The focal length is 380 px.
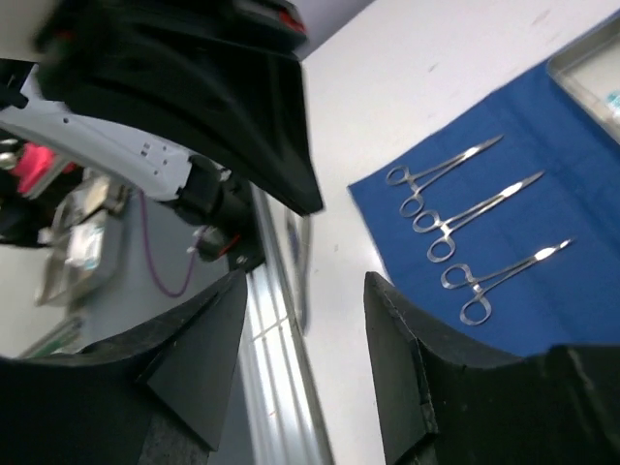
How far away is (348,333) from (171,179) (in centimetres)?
29.1

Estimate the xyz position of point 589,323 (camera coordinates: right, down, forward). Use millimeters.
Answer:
(233, 79, 322)

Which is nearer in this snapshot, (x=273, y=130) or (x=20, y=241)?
(x=273, y=130)

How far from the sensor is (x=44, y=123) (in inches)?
14.60

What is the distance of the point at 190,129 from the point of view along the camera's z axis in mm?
159

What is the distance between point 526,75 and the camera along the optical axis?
438mm

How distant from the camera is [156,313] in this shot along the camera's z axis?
2.198 ft

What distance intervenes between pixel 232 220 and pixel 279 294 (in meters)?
0.145

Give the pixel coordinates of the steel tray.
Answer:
(591,70)

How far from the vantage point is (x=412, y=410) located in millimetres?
72

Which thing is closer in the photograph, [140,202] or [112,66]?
[112,66]

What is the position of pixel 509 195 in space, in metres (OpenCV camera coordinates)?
(0.202, -0.037, 0.398)

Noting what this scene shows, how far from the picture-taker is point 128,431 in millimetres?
63

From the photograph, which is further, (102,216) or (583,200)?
(102,216)

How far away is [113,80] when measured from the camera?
13.3 cm

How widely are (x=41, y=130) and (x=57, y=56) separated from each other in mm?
307

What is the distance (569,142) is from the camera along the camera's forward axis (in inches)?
15.16

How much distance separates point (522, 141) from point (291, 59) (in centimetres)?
33.0
